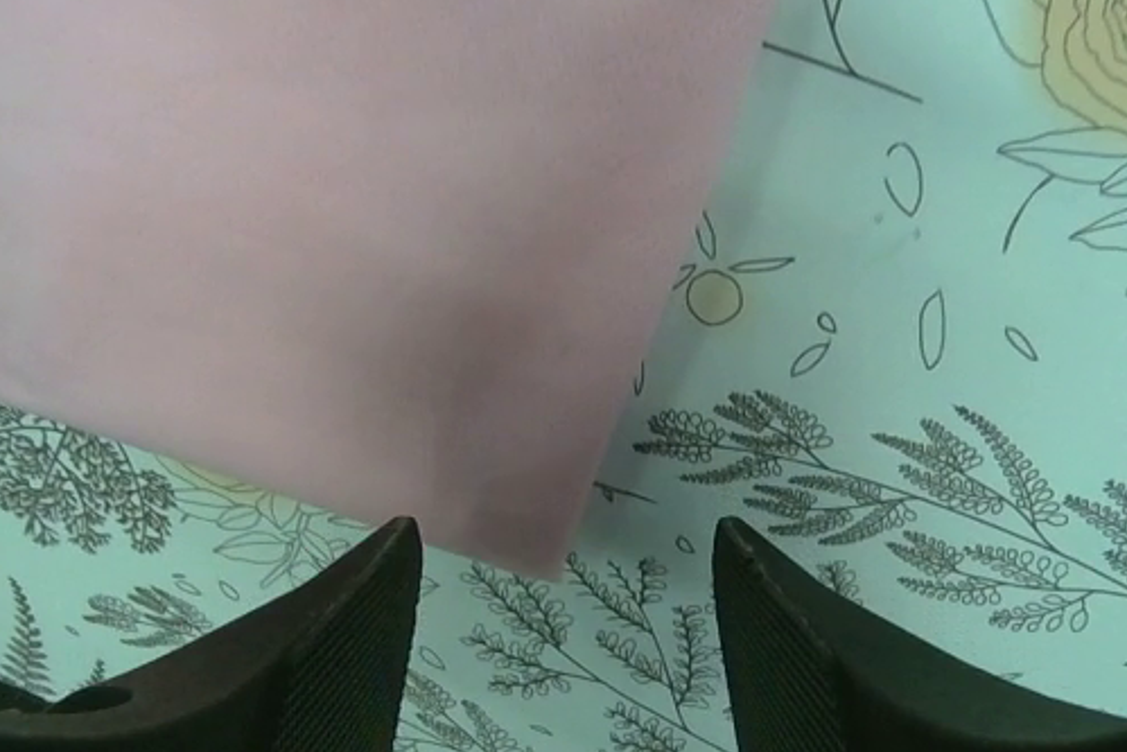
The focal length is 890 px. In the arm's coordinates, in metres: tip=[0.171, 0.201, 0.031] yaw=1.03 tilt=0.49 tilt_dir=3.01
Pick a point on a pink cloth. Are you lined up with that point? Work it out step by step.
Pink cloth: at (292, 184)
Spot straight below the gripper: (584, 491)
Offset right in the picture ≈ -0.048 m
Offset up in the picture ≈ 0.055 m
Picture right, in the arm's axes = (cos(yaw), sin(yaw)) = (cos(1.03), sin(1.03)) = (0.515, 0.857)
Picture up, in the arm's axes = (-sin(yaw), cos(yaw)) = (-0.857, 0.515)
Move = offset right * picture right + offset up * picture up = -0.048 * (0.515, 0.857) + 0.055 * (-0.857, 0.515) = (-0.072, -0.013) m
Goal = tip + move = (0.171, 0.201) + (-0.072, -0.013) = (0.099, 0.188) m
Distance to move = sqrt((-0.072)^2 + (-0.013)^2) = 0.073 m
Lined up (within 0.02 m)? 0.073 >= 0.02, so no
